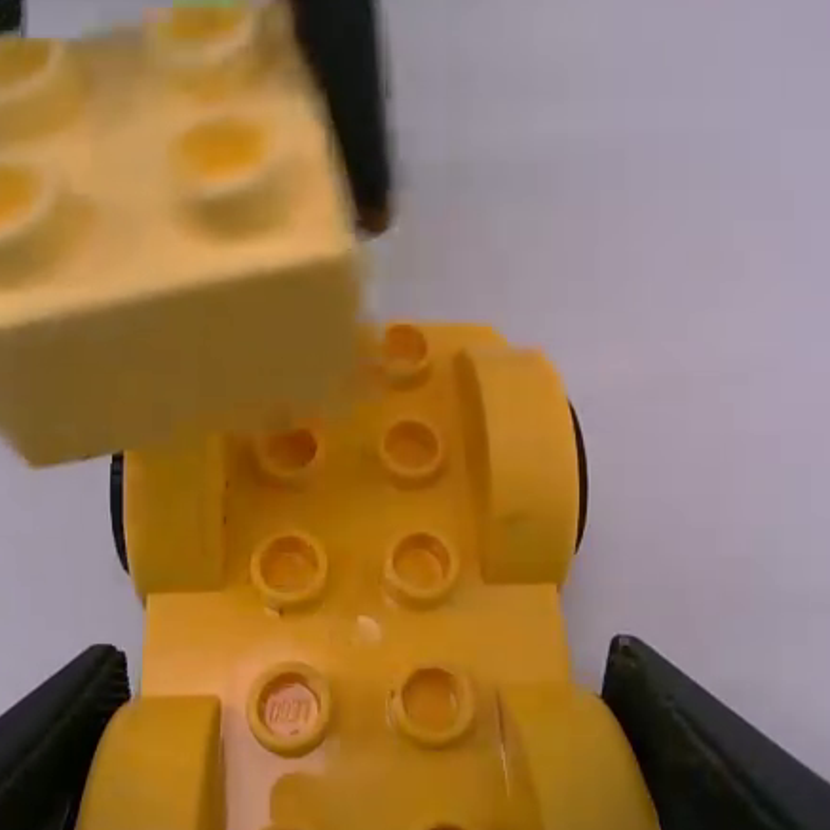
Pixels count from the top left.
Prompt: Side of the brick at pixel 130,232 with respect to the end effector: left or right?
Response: Left.

